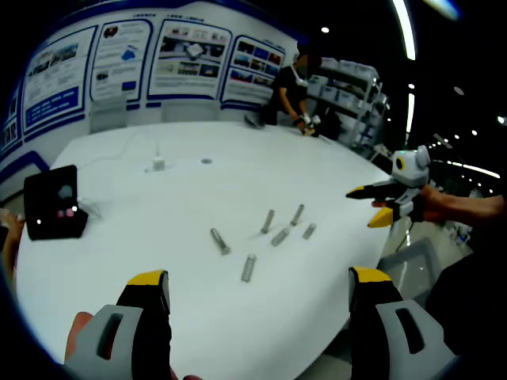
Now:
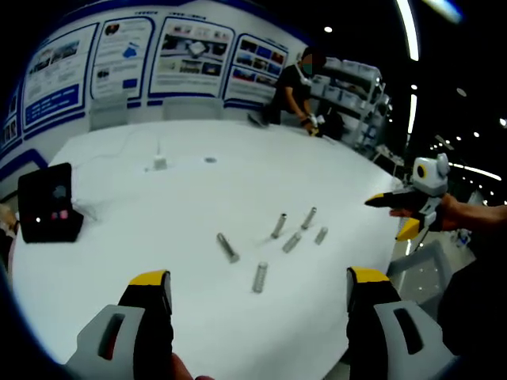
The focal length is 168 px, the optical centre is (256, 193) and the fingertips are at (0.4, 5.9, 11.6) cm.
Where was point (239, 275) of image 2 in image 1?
[230, 267]
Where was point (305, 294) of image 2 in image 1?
[291, 284]
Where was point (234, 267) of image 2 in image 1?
[226, 259]
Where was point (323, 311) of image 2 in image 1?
[309, 301]
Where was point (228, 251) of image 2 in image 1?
[220, 244]
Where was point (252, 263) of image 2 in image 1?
[242, 255]
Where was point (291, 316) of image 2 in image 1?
[277, 305]
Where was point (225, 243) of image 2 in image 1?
[218, 237]
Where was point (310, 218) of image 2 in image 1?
[299, 214]
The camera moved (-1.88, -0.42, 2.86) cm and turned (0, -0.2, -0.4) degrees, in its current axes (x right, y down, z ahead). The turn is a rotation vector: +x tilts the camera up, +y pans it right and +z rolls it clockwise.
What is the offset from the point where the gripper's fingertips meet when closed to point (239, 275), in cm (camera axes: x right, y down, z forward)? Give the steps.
In image 1: (230, 267)
Lens distortion: too large to triangulate
Depth: about 24.5 cm
Right of the camera: about -2.6 cm
Down from the camera: about 12.9 cm
From the fingertips = (right, down, depth) - fingertips = (-2.6, 12.9, 24.5) - (0.4, 5.9, 11.6) = (-3.0, 7.0, 12.9) cm
Is that point where the fingertips would close? no
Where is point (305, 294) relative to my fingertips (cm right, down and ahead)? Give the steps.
In image 1: (291, 284)
Lens distortion: too large to triangulate
Depth: about 23.6 cm
Right of the camera: about 8.2 cm
Down from the camera: about 16.7 cm
From the fingertips = (right, down, depth) - fingertips = (8.2, 16.7, 23.6) - (0.4, 5.9, 11.6) = (7.8, 10.8, 12.0) cm
Is that point where the fingertips would close? no
